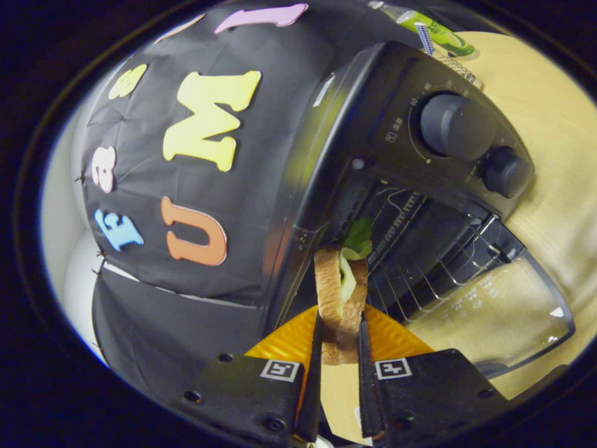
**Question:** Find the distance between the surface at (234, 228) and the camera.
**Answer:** ~65.3 centimeters

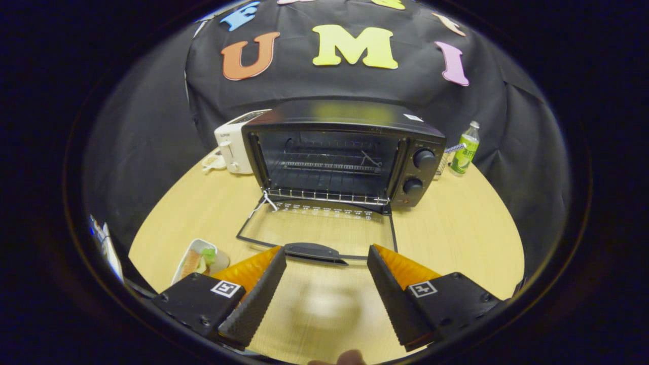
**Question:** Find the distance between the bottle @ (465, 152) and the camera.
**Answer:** ~33.3 centimeters

